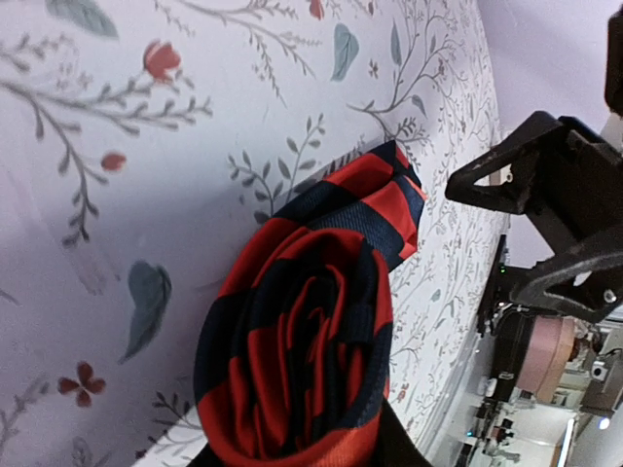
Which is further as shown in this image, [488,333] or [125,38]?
[488,333]

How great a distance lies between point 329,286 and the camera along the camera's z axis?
96 millimetres

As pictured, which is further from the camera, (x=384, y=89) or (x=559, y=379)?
(x=559, y=379)

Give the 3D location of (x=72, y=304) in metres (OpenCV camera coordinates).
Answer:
(-0.057, 0.018, 0.064)

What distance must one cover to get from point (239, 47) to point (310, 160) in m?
0.050

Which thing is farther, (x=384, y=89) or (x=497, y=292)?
(x=497, y=292)

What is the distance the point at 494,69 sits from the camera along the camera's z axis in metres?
0.480

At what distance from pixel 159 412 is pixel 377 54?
18.5cm

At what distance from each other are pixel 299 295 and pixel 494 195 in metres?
0.131

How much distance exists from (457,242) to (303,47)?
0.800 ft

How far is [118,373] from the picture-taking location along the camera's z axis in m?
0.073

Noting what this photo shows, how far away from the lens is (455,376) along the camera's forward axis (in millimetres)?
370

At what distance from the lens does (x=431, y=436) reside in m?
0.337

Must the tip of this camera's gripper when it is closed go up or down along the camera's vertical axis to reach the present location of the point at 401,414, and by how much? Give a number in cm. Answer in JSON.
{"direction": "down", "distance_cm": 10.1}

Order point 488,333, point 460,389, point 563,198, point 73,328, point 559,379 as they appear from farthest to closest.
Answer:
1. point 559,379
2. point 488,333
3. point 460,389
4. point 563,198
5. point 73,328

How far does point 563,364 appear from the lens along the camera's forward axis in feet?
2.080

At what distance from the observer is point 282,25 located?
0.351ft

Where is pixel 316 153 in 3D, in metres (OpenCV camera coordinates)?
(0.003, -0.030, 0.128)

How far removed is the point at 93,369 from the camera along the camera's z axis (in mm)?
68

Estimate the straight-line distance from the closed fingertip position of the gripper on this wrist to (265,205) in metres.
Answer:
0.064

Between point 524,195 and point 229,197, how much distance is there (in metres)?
0.167

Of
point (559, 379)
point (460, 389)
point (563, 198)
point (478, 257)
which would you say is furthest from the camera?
point (559, 379)

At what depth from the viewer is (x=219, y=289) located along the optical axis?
98 mm

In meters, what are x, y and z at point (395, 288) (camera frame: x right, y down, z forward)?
(0.052, 0.036, 0.194)

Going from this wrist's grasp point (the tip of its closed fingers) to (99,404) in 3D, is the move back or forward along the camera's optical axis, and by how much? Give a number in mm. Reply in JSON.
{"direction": "back", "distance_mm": 25}

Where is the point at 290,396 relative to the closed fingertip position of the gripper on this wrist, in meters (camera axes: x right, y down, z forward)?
(-0.005, -0.013, -0.023)

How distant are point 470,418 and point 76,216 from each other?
32.53 inches
